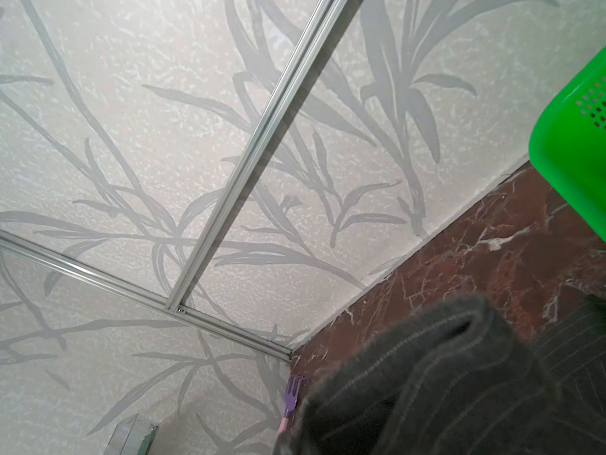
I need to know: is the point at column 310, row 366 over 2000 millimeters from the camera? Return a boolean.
False

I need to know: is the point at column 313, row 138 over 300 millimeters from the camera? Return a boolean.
True

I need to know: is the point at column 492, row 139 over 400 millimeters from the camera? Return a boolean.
True

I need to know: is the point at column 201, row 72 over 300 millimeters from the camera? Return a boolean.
True

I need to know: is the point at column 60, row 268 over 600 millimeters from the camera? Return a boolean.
True

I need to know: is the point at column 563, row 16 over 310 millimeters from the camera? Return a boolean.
True

